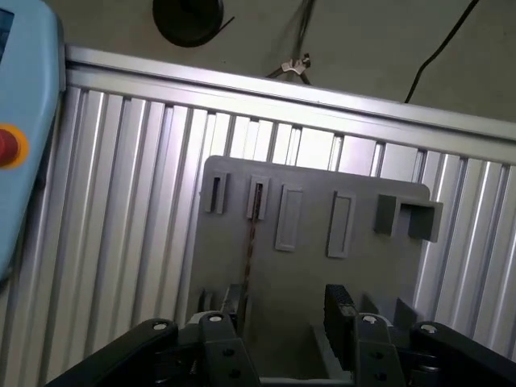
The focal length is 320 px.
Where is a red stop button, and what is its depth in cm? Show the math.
Pixel: (10, 147)
Edge pixels: (10, 132), (10, 163)
Apparent span = 163 − 132 = 31 px
True span ≈ 2.4 cm
Depth = focal length × true span ÷ apparent span = 320 × 2.4 ÷ 31 = 24.8 cm
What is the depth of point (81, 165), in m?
0.293
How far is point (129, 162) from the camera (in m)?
0.293
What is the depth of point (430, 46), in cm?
105.9
